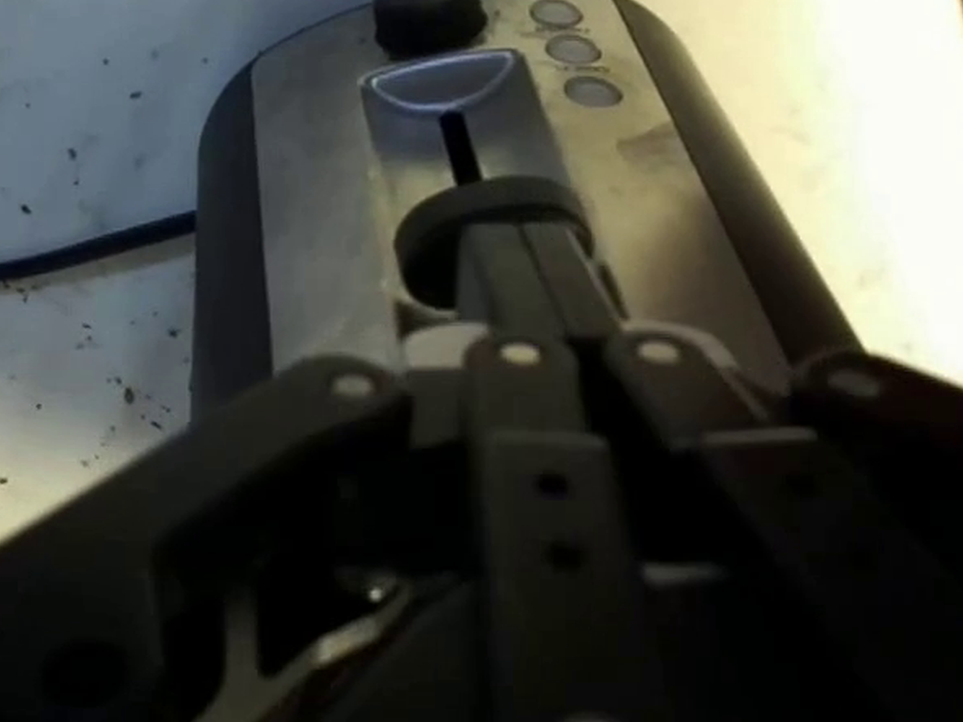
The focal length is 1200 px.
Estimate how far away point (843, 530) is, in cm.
9.2
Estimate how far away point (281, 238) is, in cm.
26.5
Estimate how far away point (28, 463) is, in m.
0.451
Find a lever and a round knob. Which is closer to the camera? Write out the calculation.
Lever: pixel (422, 245), depth ≈ 22.2 cm
Round knob: pixel (430, 12), depth ≈ 30.1 cm
Depths: 22.2 < 30.1
Closer to the camera: lever
